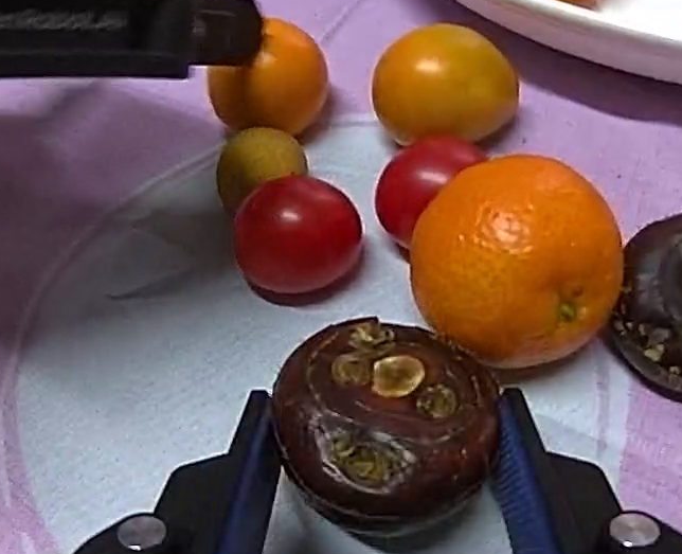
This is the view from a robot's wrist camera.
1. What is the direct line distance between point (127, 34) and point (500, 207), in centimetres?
approx. 7.5 cm
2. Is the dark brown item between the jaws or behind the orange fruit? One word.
Between
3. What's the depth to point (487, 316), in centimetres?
approx. 11.9 cm
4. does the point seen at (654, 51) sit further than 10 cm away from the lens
yes
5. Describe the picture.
A gripper's jaws are around a shiny dark brown round item, with an orange citrus fruit, small red, yellow and orange tomato-like fruits and another dark item nearby.
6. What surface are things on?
A purple and pale-blue cloth
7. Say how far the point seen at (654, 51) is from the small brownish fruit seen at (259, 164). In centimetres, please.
approx. 11.4 cm
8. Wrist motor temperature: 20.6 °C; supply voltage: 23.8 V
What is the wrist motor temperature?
20.6 °C
